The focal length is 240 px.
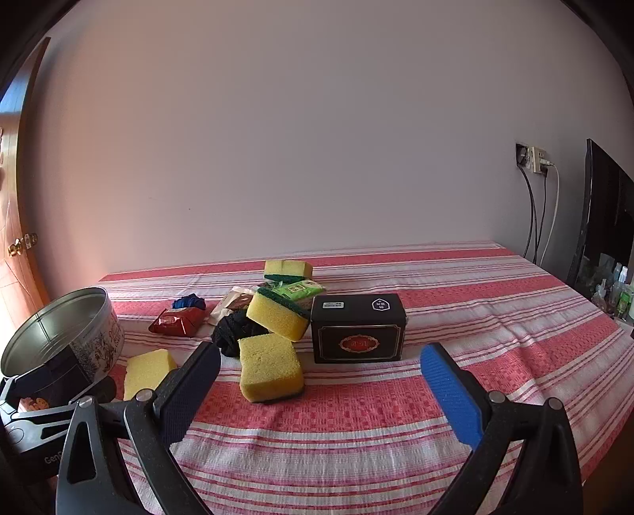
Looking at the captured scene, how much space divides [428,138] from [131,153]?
2.198 ft

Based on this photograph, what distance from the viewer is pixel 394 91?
14.48 inches

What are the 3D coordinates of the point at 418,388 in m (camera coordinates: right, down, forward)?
(0.080, 0.098, 0.169)

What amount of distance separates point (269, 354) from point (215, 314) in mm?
128

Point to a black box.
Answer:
(359, 333)

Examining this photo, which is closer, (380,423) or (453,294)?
(380,423)

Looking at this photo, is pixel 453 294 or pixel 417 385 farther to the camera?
pixel 453 294

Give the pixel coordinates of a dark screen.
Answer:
(606, 206)

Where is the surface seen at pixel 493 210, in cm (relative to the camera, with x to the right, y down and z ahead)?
(41.1, -13.6, 45.9)

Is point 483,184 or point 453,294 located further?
point 483,184

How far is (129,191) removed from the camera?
436mm

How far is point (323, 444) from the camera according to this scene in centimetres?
13.4

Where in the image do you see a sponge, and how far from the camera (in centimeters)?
(272,367), 17.7 centimeters

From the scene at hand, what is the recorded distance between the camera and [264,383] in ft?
0.532

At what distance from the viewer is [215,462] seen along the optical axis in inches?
4.57

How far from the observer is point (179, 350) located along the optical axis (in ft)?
0.763

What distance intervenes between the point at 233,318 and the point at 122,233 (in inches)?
20.44

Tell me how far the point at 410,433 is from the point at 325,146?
1.478ft

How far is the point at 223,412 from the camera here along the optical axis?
0.522 feet

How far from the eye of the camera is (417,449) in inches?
4.65
